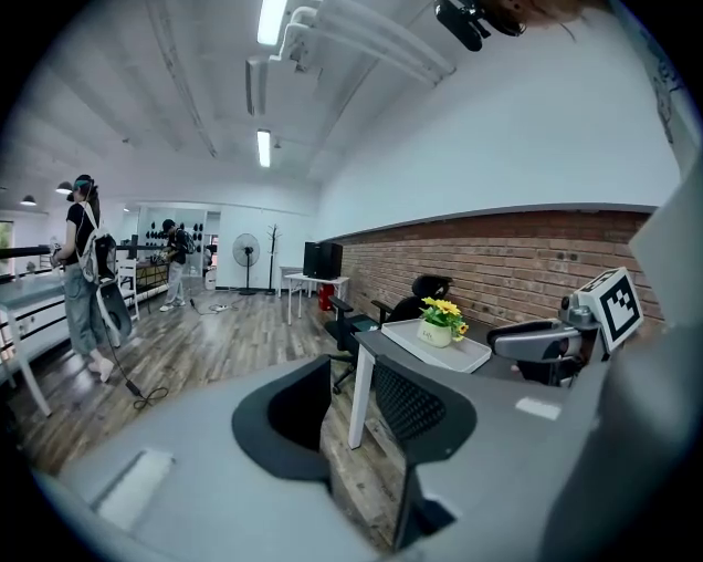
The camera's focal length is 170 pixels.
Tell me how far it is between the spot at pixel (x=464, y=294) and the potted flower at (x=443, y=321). That's roughly 0.61 metres.
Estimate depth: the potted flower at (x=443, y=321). 0.54 metres.
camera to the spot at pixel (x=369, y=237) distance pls It's 2.04 metres away.
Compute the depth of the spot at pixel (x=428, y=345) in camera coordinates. I'd estimate 0.56 metres.
